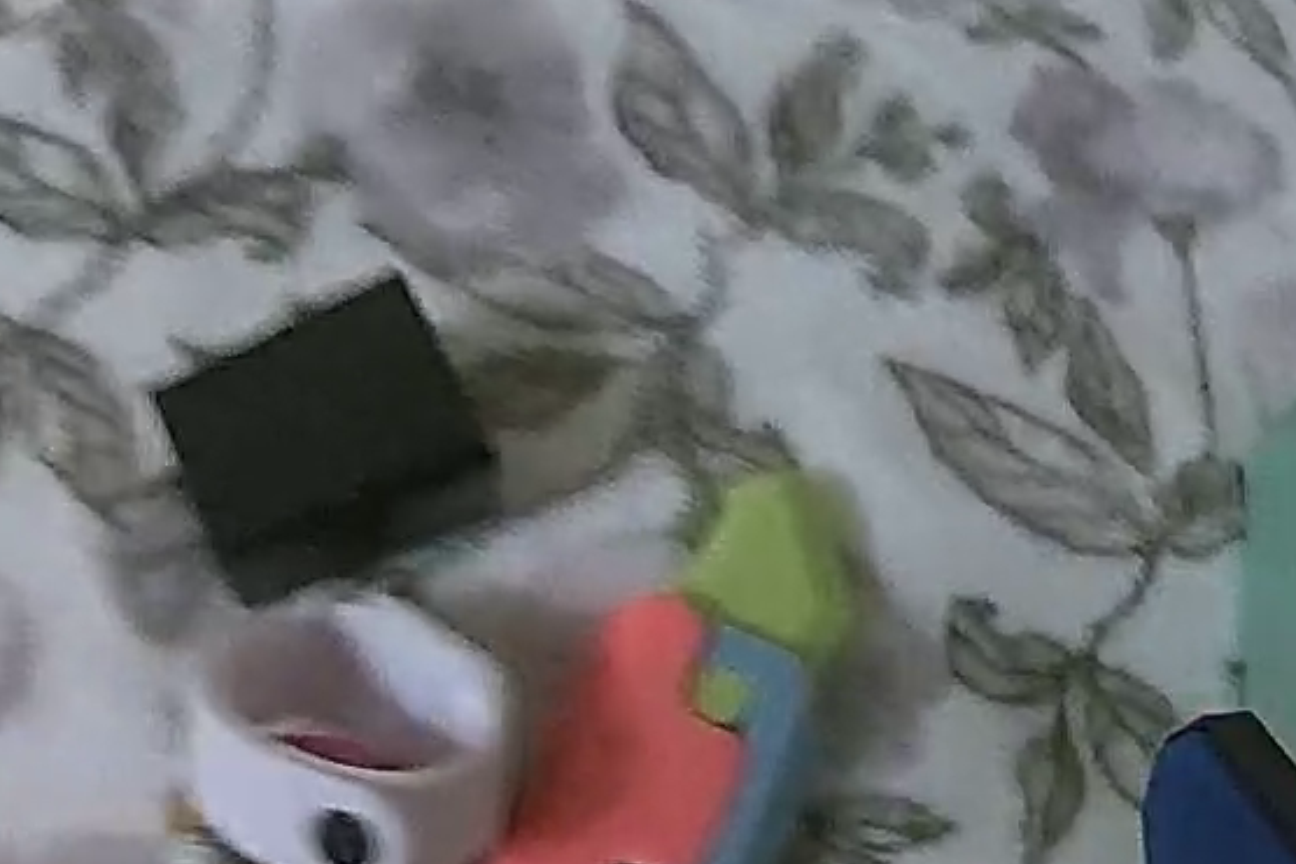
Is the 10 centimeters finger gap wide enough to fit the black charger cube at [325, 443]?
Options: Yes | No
Yes
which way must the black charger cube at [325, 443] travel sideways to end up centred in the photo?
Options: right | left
right
